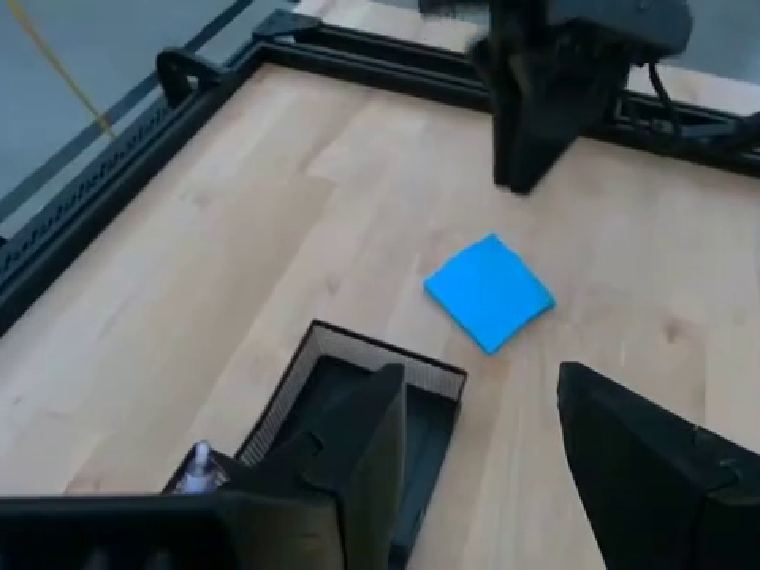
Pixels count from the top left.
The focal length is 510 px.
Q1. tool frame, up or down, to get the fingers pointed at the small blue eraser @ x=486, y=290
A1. Go down.

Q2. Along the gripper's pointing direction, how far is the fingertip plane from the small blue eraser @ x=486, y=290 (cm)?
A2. Still 27.3 cm.

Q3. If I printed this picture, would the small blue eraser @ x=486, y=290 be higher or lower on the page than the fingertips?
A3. The small blue eraser @ x=486, y=290 is higher in the picture.

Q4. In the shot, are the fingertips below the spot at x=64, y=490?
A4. No.

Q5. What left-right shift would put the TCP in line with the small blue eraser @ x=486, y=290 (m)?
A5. 0.032 m right, roughly.

